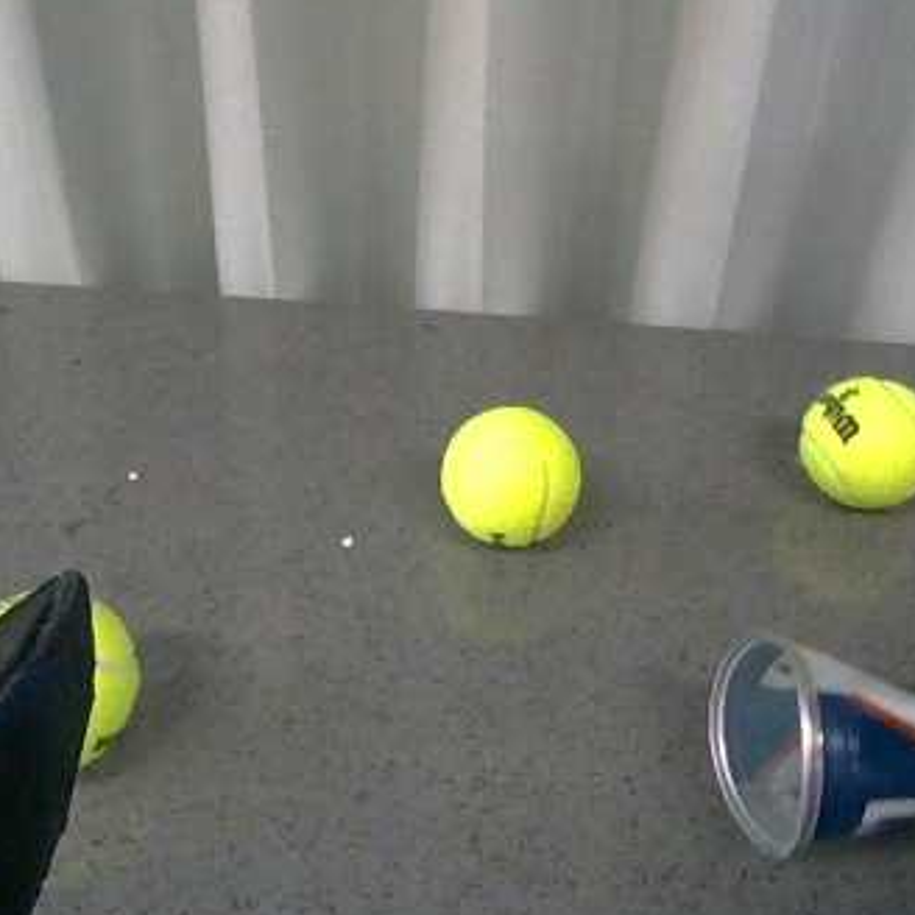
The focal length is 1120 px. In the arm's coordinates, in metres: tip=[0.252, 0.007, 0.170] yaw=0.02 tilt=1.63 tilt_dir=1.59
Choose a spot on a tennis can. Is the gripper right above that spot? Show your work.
Tennis can: at (846, 740)
Spot straight below the gripper: below the image
Error right in the image ≈ 0.127 m
Error up in the image ≈ 0.184 m
Image right, in the arm's axes = (cos(yaw), sin(yaw)) = (cos(0.02), sin(0.02)) = (1.000, 0.020)
Image up, in the arm's axes = (-sin(yaw), cos(yaw)) = (-0.020, 1.000)
Move = error right × image right + error up × image up = 0.127 × (1.000, 0.020) + 0.184 × (-0.020, 1.000) = (0.123, 0.187) m
Target = tip + move = (0.252, 0.007) + (0.123, 0.187) = (0.375, 0.194) m
Distance to move = √(0.123² + 0.187²) = 0.224 m
Lined up (within 0.02 m)? 0.224 ≥ 0.02, so no
